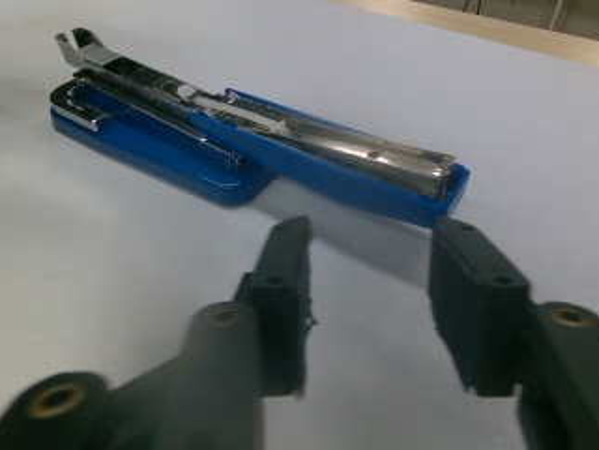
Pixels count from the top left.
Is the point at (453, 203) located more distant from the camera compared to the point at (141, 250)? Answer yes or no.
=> no
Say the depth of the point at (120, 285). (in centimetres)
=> ~15.5 centimetres
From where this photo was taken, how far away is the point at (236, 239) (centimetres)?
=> ~16.7 centimetres
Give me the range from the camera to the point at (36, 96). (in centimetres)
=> ~25.3 centimetres
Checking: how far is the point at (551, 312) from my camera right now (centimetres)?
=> ~6.3 centimetres
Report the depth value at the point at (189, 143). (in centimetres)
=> ~18.6 centimetres
